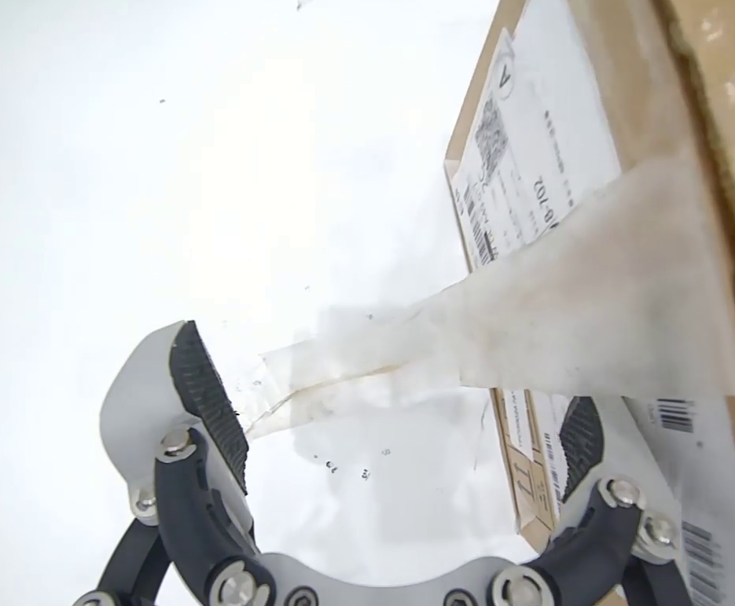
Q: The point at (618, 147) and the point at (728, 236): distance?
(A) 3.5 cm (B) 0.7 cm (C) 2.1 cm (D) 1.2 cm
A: A
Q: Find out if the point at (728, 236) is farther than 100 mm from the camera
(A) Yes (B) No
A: B
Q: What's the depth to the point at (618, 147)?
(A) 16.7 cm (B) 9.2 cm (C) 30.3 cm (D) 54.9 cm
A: B
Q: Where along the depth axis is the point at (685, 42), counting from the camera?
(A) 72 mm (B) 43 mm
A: A
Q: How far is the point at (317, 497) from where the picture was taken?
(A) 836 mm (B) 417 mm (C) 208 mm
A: C
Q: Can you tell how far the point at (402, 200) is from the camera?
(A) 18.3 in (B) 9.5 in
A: B
